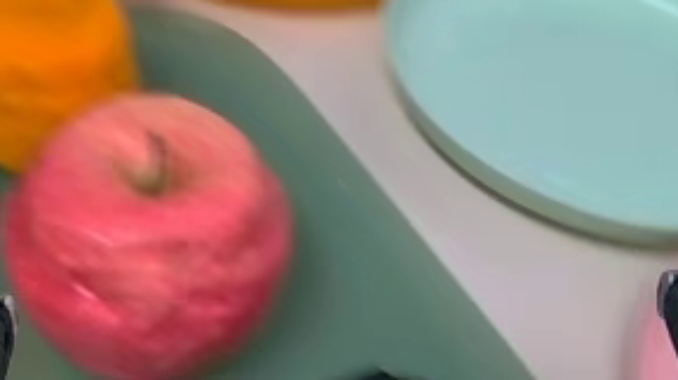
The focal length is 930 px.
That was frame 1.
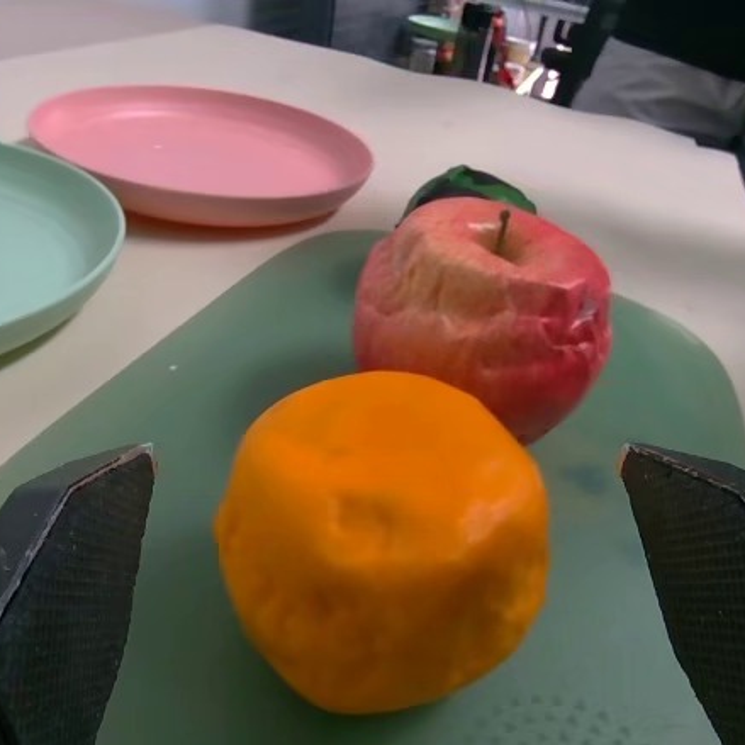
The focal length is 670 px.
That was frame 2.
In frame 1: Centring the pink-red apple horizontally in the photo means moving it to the right.
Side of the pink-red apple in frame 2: right.
